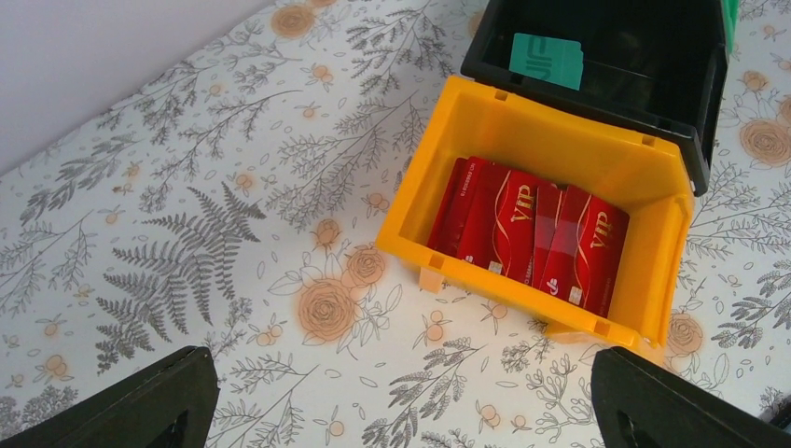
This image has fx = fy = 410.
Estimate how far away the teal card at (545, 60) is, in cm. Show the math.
True size ≈ 5.8 cm
Edge pixels: (510, 55), (582, 66)
Size in pixels = √((582 − 510)² + (66 − 55)²) = 73 px
Depth = focal length × true size / size in pixels = 410 × 5.8 / 73 = 32.6 cm
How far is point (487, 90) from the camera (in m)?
0.25
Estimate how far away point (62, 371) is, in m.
0.28
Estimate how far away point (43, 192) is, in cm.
32.4
